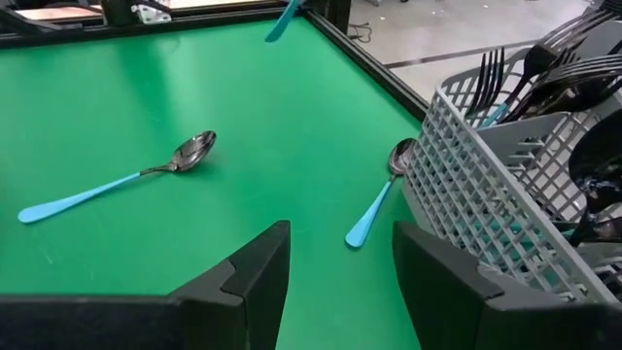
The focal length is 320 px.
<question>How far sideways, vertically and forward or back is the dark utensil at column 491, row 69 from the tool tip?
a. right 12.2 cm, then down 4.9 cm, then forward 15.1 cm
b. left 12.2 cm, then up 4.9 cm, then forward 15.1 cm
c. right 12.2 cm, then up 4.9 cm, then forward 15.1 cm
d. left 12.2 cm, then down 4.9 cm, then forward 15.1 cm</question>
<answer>c</answer>
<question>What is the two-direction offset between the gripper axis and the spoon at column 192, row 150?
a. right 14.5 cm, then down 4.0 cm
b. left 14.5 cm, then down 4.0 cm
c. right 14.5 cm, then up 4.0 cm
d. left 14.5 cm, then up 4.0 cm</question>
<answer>b</answer>
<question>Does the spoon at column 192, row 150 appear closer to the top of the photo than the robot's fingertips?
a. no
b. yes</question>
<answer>b</answer>
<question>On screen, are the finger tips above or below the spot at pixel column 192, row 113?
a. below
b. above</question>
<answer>a</answer>
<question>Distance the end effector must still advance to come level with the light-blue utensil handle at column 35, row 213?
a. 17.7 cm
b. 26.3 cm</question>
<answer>a</answer>
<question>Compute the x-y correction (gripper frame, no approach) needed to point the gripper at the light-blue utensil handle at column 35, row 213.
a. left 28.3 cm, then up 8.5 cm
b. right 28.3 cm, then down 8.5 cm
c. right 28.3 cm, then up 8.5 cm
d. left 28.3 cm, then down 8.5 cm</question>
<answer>d</answer>
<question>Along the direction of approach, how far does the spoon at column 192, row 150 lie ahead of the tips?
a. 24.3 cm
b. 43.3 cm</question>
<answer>a</answer>
